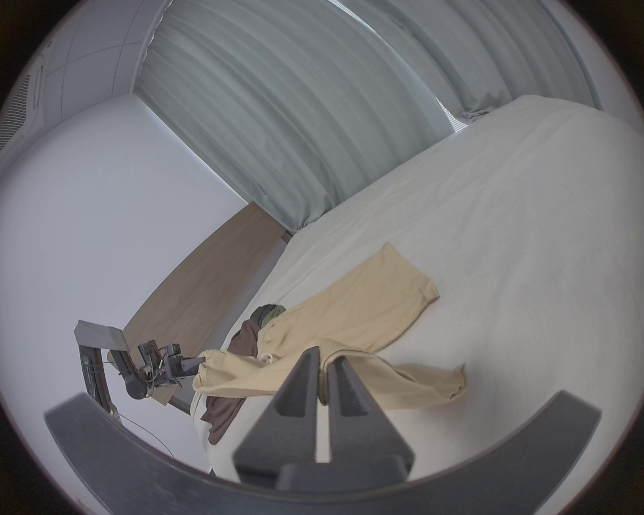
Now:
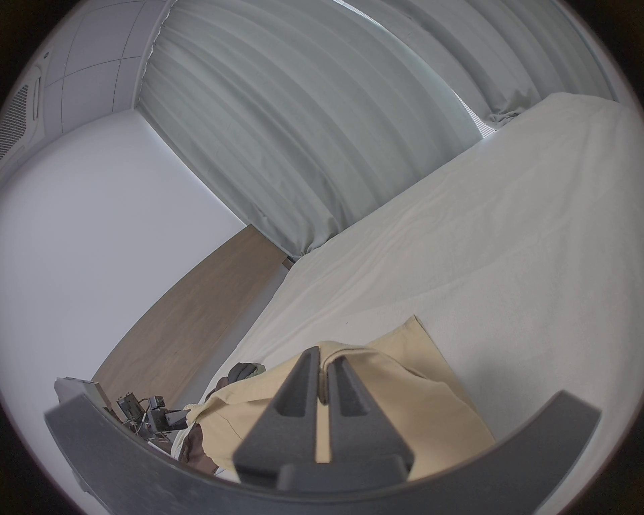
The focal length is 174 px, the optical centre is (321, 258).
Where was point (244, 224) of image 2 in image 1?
[246, 202]
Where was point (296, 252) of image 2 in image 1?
[294, 227]
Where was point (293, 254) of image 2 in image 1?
[291, 228]
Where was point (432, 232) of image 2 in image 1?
[403, 200]
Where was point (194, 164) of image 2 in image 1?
[198, 146]
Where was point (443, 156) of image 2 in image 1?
[421, 146]
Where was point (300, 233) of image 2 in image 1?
[298, 209]
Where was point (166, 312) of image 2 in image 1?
[183, 279]
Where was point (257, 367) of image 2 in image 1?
[276, 306]
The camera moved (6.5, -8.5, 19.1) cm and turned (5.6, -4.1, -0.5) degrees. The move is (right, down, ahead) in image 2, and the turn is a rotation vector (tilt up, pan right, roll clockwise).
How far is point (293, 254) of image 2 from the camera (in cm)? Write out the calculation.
Same point in image 1: (291, 228)
Lens distortion: small
Corrected for the turn = (291, 228) rotated by (-5.6, 4.1, 0.5) degrees = (304, 245)
Parallax in x = 304 - 293 = 11 px
Pixels from centre = 304 - 321 = -17 px
Depth = (focal length * move right - pixels from centre * move ahead) / parallax = (174 * 6.5 - (-17) * 19.1) / 11 = (1131 - (-324.7)) / 11 = 1455.7 / 11 = 132.3 cm
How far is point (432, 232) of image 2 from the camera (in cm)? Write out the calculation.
Same point in image 1: (403, 200)
Lens distortion: too large to triangulate
Estimated depth: about 37.7 cm
